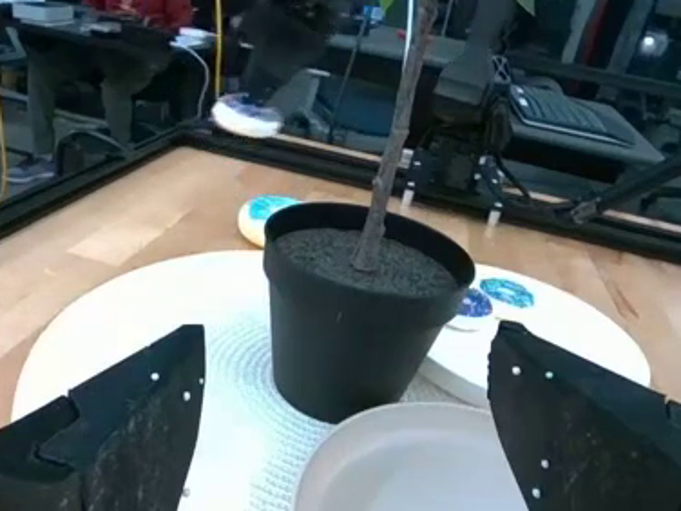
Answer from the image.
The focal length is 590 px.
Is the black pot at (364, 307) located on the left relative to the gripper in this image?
no

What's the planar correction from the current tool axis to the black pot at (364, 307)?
It's 2.3 centimeters to the right and 6.9 centimeters down in the gripper's frame.

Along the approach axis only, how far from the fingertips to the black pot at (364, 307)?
About 16.6 centimeters along the axis.

